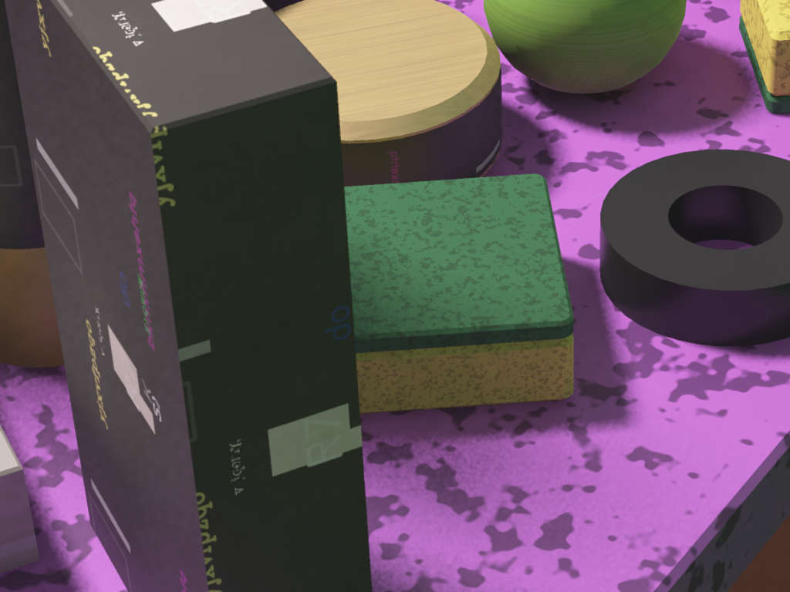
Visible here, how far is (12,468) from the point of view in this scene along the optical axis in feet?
1.84

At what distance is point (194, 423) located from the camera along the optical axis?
0.46 metres

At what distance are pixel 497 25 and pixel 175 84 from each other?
1.011 feet

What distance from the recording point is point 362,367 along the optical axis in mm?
609

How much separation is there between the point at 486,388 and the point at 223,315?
0.585 ft

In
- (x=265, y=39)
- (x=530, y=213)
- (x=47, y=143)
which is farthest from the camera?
(x=530, y=213)

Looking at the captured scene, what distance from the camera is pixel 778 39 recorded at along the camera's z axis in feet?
2.35

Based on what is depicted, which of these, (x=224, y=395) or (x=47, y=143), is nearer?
(x=224, y=395)

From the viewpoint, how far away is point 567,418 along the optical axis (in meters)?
0.62

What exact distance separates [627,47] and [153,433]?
0.28 meters

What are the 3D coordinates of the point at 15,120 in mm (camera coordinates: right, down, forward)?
(-97, -45, 596)

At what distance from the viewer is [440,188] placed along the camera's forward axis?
0.66 meters

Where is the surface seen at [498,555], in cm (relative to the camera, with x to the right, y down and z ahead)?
(2.6, 6.4, 57.4)

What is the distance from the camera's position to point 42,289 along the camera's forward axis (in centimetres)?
62.8

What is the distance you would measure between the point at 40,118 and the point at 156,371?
68 mm

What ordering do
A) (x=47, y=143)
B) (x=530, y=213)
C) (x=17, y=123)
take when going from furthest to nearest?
(x=530, y=213), (x=17, y=123), (x=47, y=143)

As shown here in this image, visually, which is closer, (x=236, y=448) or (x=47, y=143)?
(x=236, y=448)

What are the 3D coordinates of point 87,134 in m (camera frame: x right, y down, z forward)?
(-0.061, -0.032, 0.465)

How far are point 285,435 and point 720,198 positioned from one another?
0.774 feet

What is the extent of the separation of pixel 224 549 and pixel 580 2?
0.28 meters

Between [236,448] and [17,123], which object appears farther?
[17,123]

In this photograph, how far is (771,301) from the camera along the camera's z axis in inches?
24.79

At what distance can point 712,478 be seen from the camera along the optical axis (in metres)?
0.59
